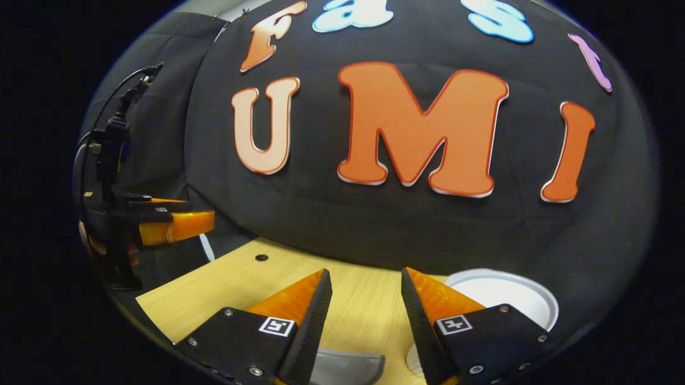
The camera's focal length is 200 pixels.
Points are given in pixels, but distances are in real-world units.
- How far is the point at (x=318, y=107) located from the point at (x=264, y=215)?
- 37.3 centimetres or so.
- How far is the point at (x=311, y=185) located from the point at (x=219, y=78)?
- 49.6 centimetres or so.
- How far is the point at (x=502, y=226) located from the point at (x=495, y=63)?
- 43.7 centimetres or so.
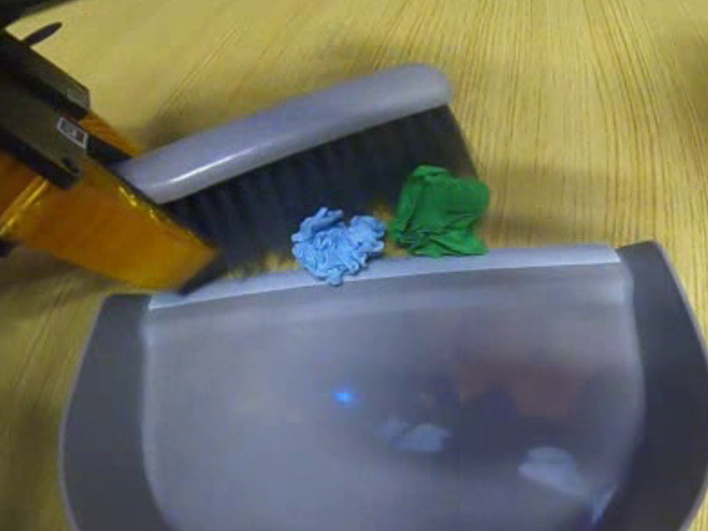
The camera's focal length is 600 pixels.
- How far is the point at (x=392, y=240) located from the point at (x=422, y=29)?
- 20.8 centimetres or so.
- How far is the point at (x=623, y=345) located from the point at (x=279, y=446)?
- 11.6 centimetres or so.
- How far is the point at (x=669, y=93) located from the point at (x=426, y=515)?
- 28.1 centimetres or so.
